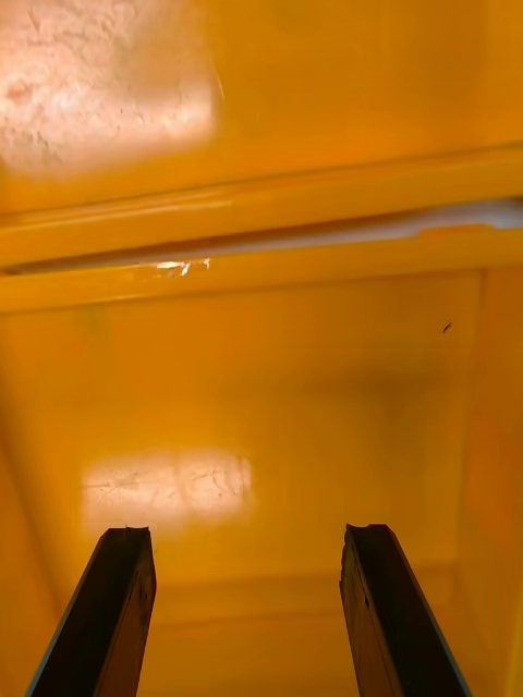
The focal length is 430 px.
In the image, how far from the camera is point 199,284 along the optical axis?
17.5cm

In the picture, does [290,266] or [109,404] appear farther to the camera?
[109,404]

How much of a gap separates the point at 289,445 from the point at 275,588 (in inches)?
4.80

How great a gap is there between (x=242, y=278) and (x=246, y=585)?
246 mm

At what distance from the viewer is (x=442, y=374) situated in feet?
0.844

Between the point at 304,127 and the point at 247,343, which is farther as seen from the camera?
the point at 247,343

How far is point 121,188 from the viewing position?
22.1 cm

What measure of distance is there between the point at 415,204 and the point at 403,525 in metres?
0.218

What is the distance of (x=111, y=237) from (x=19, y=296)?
0.172 feet

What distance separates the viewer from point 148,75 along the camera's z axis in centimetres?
20.4

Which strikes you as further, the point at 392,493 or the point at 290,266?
the point at 392,493

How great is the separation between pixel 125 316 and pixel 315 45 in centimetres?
16.8

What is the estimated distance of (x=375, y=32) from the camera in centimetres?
19.8

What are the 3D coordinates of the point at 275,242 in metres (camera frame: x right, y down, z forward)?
(0.012, -0.048, 0.216)

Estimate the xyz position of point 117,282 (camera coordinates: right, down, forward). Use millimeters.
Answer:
(-55, -23, 175)

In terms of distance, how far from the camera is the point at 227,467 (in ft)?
0.911

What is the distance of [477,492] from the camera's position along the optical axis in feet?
0.891

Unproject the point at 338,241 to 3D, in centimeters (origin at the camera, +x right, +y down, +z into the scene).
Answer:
(4.5, -5.0, 22.0)

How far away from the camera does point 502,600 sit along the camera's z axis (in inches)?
10.02

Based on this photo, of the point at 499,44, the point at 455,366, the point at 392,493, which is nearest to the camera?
the point at 499,44

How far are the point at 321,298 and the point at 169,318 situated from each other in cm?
8.7

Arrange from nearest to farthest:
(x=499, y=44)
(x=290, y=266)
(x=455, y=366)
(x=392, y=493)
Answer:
1. (x=290, y=266)
2. (x=499, y=44)
3. (x=455, y=366)
4. (x=392, y=493)

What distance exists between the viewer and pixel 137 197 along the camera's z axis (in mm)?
221
